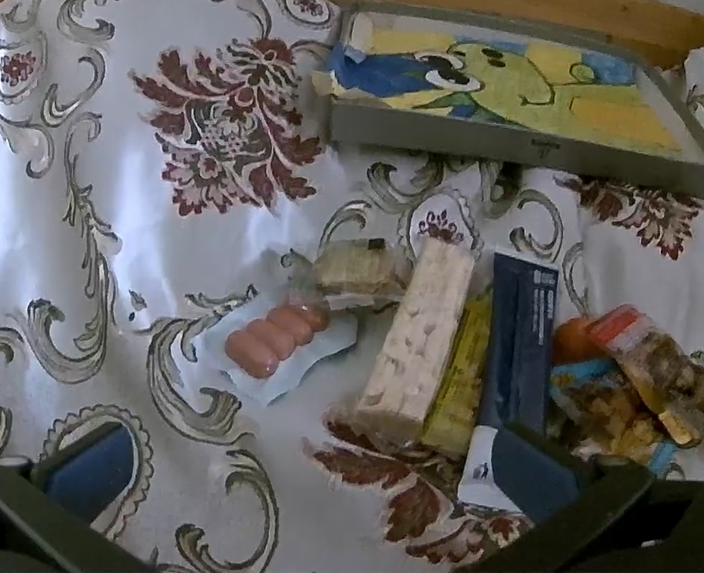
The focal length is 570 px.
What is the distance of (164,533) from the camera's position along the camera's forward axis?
22.2 centimetres

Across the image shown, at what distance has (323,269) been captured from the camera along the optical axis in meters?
0.332

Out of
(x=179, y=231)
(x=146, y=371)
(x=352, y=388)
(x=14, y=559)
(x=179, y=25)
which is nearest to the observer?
(x=14, y=559)

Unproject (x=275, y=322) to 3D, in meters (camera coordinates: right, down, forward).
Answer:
(-0.045, 0.021, 0.331)

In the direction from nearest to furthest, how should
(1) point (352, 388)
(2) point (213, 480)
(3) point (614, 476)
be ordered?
(3) point (614, 476)
(2) point (213, 480)
(1) point (352, 388)

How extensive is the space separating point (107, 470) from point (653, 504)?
0.110 meters

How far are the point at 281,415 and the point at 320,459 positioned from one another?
0.042 metres

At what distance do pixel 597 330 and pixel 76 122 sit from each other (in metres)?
0.370

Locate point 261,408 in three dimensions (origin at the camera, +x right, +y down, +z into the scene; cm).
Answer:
(-4.7, 6.3, 28.3)

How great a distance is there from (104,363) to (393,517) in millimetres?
173

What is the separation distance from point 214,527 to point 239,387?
8.6cm

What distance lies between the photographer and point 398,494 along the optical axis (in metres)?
0.239

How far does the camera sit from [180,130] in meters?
0.378

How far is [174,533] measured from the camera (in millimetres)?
225

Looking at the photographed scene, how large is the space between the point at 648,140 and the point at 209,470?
19.10 inches

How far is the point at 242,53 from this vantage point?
0.440m

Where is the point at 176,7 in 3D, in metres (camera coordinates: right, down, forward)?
(-0.149, -0.244, 0.429)

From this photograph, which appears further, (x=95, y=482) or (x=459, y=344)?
(x=459, y=344)

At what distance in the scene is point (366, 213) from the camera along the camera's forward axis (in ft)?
1.383

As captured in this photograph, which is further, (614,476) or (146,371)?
(146,371)

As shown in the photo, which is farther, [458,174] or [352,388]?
[458,174]

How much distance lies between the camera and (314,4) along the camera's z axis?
0.513m

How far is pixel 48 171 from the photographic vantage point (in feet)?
1.123
